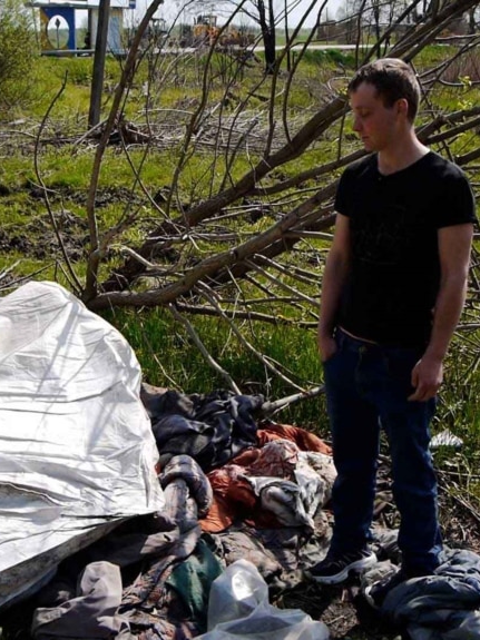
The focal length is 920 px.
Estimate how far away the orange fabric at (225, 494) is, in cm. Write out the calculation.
Opposite edges: (225, 465), (225, 529)
True span ≈ 26.8 cm
Span in pixels = 529 − 465 = 64 px
Distance from the camera = focal length × true span ÷ span in pixels = 920 × 26.8 ÷ 64 = 385.2 cm
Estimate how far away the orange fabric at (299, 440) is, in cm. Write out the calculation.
Opposite edges: (256, 434), (328, 444)
True span ≈ 34.5 cm
Span in pixels = √((328 − 256)² + (444 − 434)²) = 73 px
Distance from the camera = focal length × true span ÷ span in pixels = 920 × 34.5 ÷ 73 = 434.8 cm
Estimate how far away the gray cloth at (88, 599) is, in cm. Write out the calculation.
Opposite edges: (31, 624), (127, 624)
True span ≈ 30.9 cm
Span in pixels = 127 − 31 = 96 px
Distance from the camera = focal length × true span ÷ span in pixels = 920 × 30.9 ÷ 96 = 296.1 cm
